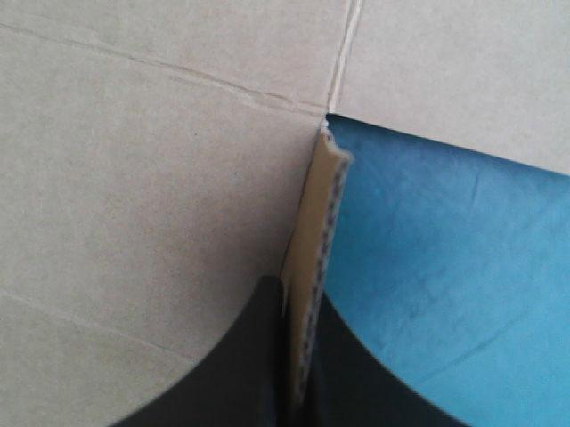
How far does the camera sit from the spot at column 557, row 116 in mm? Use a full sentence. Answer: The spot at column 557, row 116 is at a depth of 147 millimetres.
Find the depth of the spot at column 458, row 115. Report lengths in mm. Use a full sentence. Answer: The spot at column 458, row 115 appears at a camera distance of 150 millimetres.
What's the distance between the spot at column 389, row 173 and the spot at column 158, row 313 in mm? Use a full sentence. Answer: The estimated distance from the spot at column 158, row 313 to the spot at column 389, row 173 is 105 millimetres.
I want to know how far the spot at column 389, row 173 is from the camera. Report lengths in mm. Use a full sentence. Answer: The depth of the spot at column 389, row 173 is 159 millimetres.
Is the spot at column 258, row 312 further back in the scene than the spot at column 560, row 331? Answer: Nope.
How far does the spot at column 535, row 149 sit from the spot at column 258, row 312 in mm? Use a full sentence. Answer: From the spot at column 258, row 312 to the spot at column 535, row 149 it is 112 millimetres.
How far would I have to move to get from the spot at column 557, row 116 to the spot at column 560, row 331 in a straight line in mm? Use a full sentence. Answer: Measured point to point, the spot at column 557, row 116 and the spot at column 560, row 331 are 77 millimetres apart.
